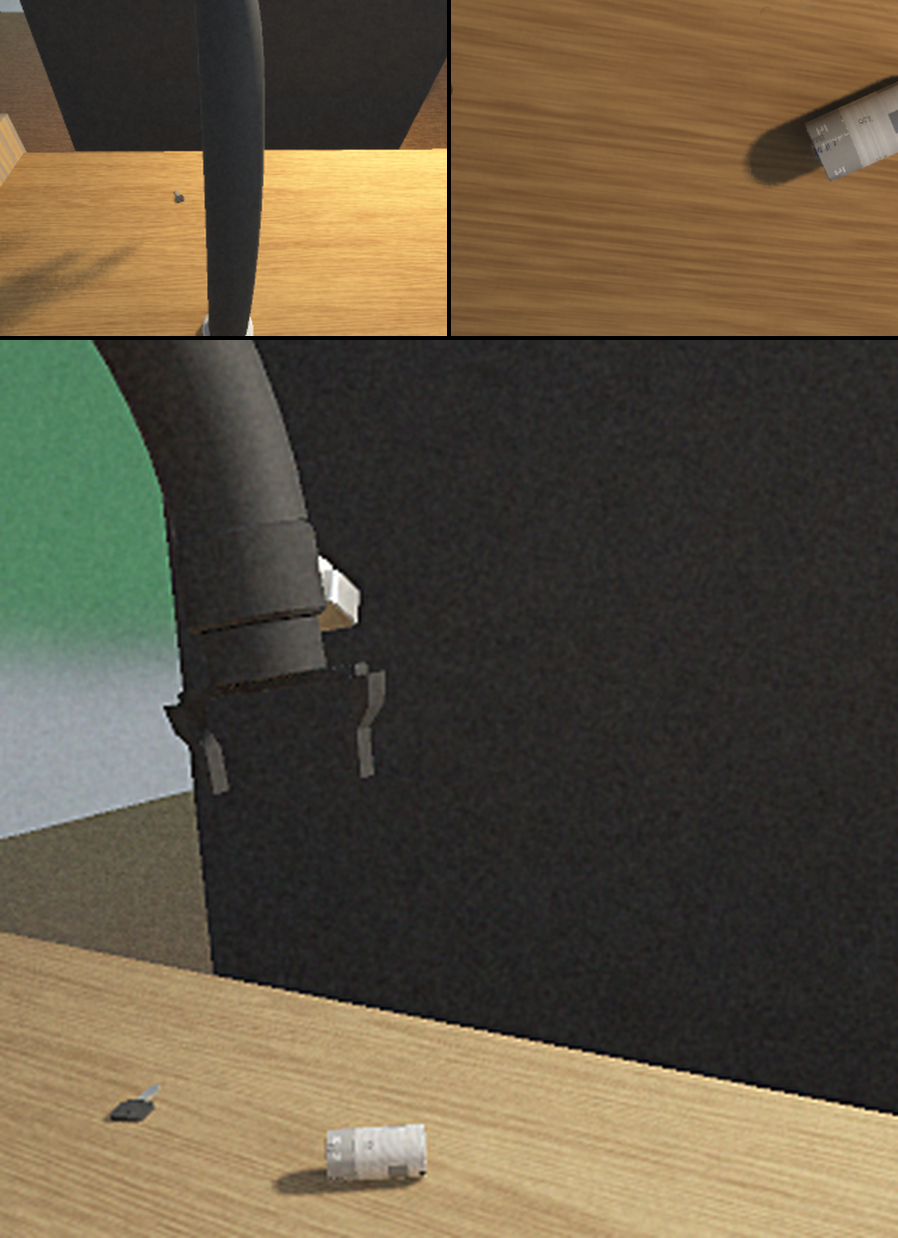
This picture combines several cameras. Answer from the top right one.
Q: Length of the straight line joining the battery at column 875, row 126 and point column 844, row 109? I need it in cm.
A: About 1.5 centimeters.
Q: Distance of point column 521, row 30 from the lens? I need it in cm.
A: About 28.9 centimeters.
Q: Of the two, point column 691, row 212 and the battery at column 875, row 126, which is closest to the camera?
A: The battery at column 875, row 126.
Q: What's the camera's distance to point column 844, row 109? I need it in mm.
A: About 289 millimeters.
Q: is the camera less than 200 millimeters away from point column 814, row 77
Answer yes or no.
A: No.
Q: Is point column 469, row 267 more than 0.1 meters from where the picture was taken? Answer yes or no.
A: Yes.
